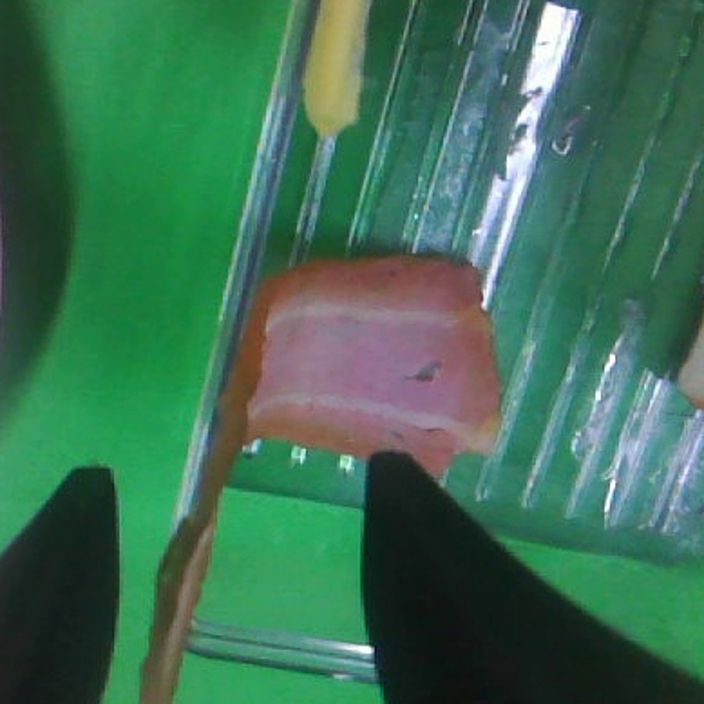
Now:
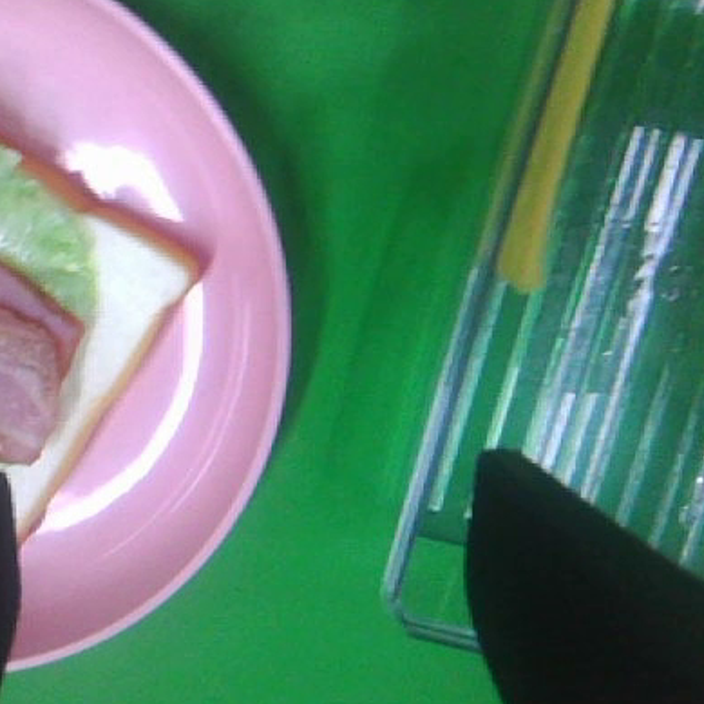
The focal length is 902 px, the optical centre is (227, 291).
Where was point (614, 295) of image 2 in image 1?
[485, 150]
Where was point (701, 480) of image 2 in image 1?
[599, 396]
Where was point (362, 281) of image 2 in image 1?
[134, 139]
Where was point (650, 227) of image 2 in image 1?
[538, 48]
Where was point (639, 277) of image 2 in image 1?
[522, 122]
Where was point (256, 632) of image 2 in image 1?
hidden
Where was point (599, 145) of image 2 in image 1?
out of view
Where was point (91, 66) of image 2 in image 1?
out of view
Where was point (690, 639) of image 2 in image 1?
on the gripper
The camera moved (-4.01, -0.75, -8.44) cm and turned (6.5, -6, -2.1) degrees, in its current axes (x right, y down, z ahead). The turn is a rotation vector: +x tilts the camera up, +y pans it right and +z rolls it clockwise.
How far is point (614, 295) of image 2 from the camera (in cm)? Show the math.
Match in image 1: (485, 150)
Lens distortion: small
With the camera's turn undone = (485, 150) rotated by (-6.5, 6, 2.1) degrees = (591, 262)
Parallax in y = 262 - 295 = -33 px
Pixels from centre = 262 - 291 = -29 px
Depth = (focal length * move down - pixels from centre * move ahead) / parallax = (902 * (-0.75) - (-29) * (-8.44)) / (-33) = (-676.5 - 244.76) / (-33) = -921.26 / (-33) = 27.9 cm
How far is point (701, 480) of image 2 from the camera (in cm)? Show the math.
Match in image 1: (599, 396)
Lens distortion: small
With the camera's turn undone = (599, 396) rotated by (-6.5, 6, 2.1) degrees = (718, 526)
Parallax in y = 526 - 480 = 46 px
Pixels from centre = 526 - 291 = 235 px
Depth = (focal length * move down - pixels from centre * move ahead) / parallax = (902 * (-0.75) - 235 * (-8.44)) / 46 = (-676.5 - (-1983.4)) / 46 = 1306.9 / 46 = 28.4 cm
